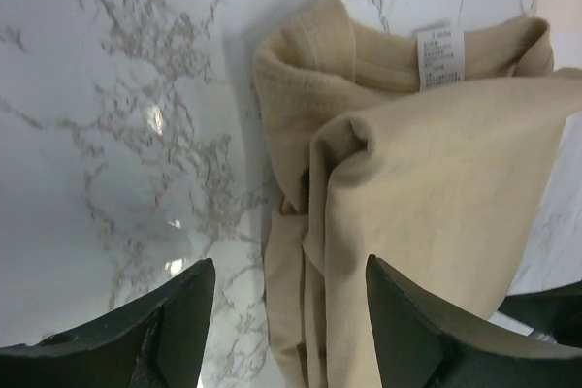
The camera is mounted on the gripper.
Does the white label lie left or right of the jaws?
Answer: The answer is right.
need to line the fingers up with the tan cloth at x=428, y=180, which way, left or right?
Answer: My answer: right.
What forward distance along the gripper's pointing direction separates the fingertips from the tan cloth? (Unit: cm)
Answer: I'd say 4.1 centimeters.
Tool tip moves 5 centimeters along its heading. Still short of the white label afterwards? Return a boolean.
Answer: True
